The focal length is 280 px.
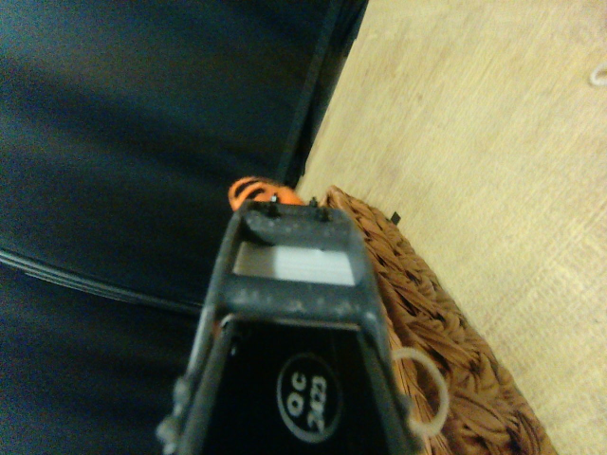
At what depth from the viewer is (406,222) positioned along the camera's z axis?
0.215m

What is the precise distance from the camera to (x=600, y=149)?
0.404 feet

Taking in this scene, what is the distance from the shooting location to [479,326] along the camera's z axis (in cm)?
15.2
